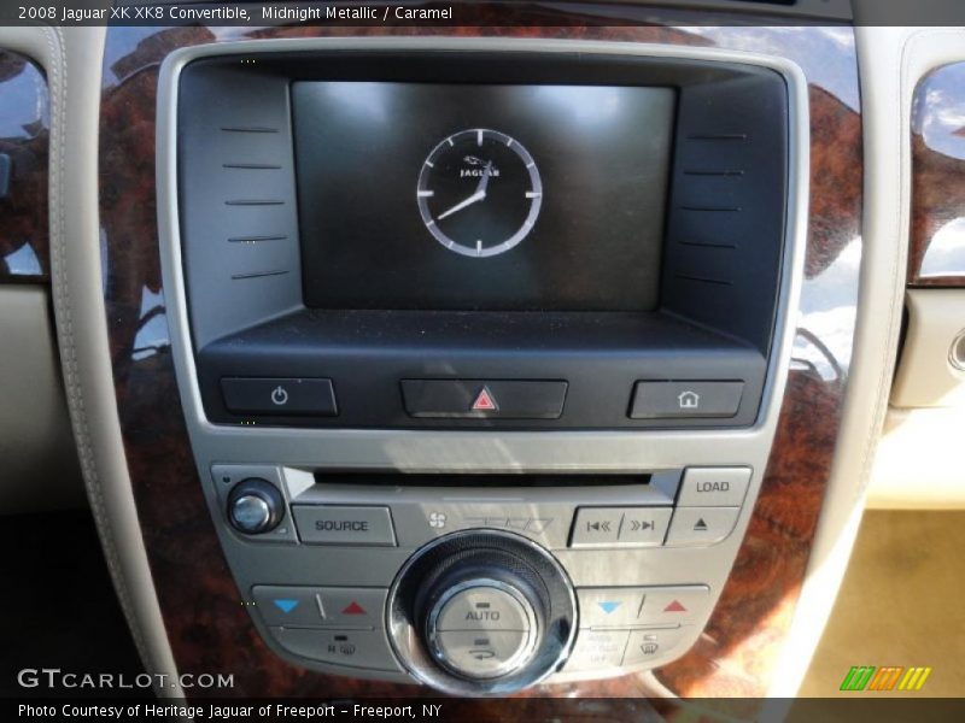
* **range to the radio control panel at [490, 585]:** 46 cm
* **dist the climate control dial at [481, 612] to the silver control surround at [475, 447]:** 7 cm
* **the climate control dial at [481, 612] depth:** 47 cm
* **the radio control panel at [490, 585] to the surface at [398, 244] straight line:** 14 cm
* **the black console bezel at [510, 345] depth (from camera):** 45 cm
* **distance camera to the wood grain trim panel at [782, 486]:** 47 cm
* **the silver control surround at [475, 447] camera depth:** 45 cm
* **the car dashboard center console at [481, 342] range from camera:** 45 cm
